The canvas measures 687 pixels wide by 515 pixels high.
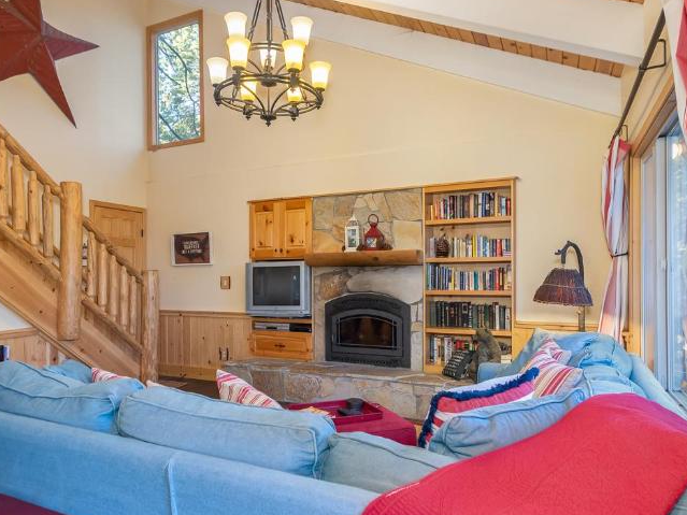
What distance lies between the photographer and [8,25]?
505cm

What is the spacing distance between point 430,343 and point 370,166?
1951mm

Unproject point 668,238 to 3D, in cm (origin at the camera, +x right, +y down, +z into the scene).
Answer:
(192, -11, 333)

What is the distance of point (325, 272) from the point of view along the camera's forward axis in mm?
5825

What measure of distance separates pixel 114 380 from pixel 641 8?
355cm

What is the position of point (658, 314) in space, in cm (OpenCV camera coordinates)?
(194, 36, 345)

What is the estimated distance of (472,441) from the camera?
154 centimetres

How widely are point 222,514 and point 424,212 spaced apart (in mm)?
4279

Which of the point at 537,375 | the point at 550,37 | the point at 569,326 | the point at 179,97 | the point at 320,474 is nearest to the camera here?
the point at 320,474

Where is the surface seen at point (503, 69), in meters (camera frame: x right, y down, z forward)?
(1.45, -1.72, 5.03)

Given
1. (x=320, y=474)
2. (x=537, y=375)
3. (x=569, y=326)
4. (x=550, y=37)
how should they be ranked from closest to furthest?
1. (x=320, y=474)
2. (x=537, y=375)
3. (x=550, y=37)
4. (x=569, y=326)

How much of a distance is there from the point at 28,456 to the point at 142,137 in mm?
5711

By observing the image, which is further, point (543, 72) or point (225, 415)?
point (543, 72)

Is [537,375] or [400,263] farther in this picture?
[400,263]

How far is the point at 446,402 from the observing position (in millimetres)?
1980

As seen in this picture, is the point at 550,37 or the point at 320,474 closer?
the point at 320,474

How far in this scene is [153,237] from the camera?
6.84m

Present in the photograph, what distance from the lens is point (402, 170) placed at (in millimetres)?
5540

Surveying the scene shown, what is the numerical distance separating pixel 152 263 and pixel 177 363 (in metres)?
1.38

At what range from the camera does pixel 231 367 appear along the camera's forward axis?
18.4 ft

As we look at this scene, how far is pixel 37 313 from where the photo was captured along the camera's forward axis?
426 centimetres

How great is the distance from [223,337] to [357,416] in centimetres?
372

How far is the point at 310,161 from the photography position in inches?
235
